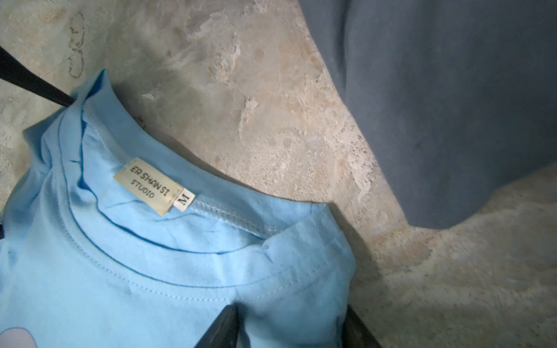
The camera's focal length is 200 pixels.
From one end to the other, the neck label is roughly 45mm.
